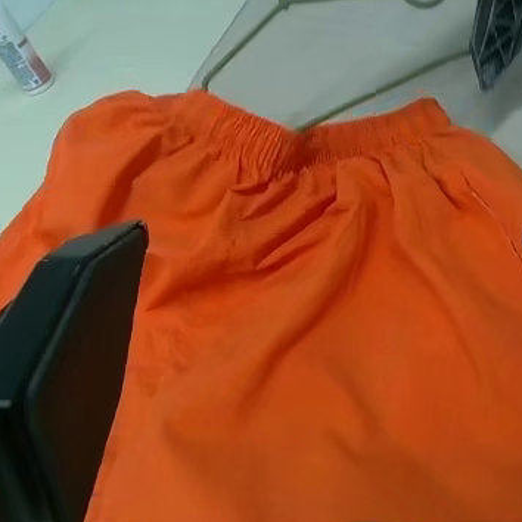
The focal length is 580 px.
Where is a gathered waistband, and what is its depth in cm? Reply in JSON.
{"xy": [267, 148], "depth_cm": 37.1}
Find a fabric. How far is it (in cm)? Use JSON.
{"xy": [342, 364], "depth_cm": 27.4}
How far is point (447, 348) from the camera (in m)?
0.27
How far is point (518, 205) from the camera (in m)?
0.30
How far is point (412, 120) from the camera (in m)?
0.37
